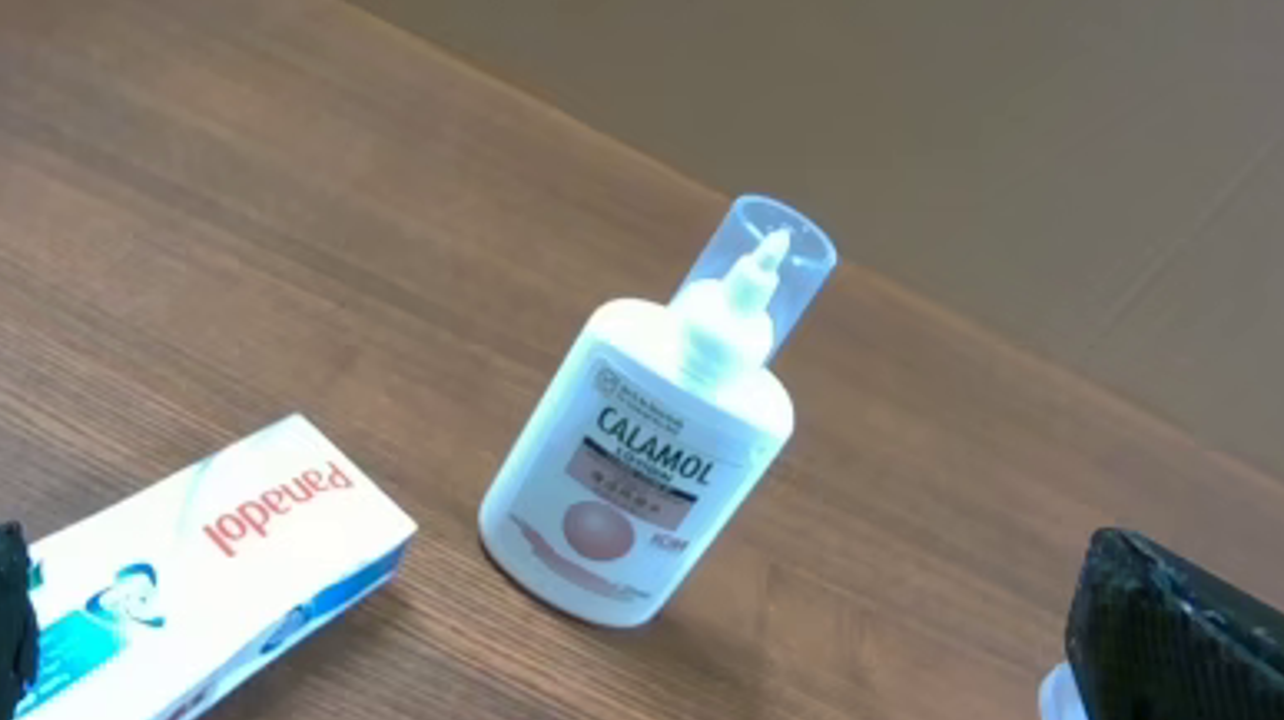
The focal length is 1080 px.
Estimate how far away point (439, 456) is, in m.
0.355
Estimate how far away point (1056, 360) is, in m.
0.635
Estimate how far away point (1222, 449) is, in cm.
63.6
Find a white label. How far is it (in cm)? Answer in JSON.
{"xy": [642, 462], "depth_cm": 29.1}
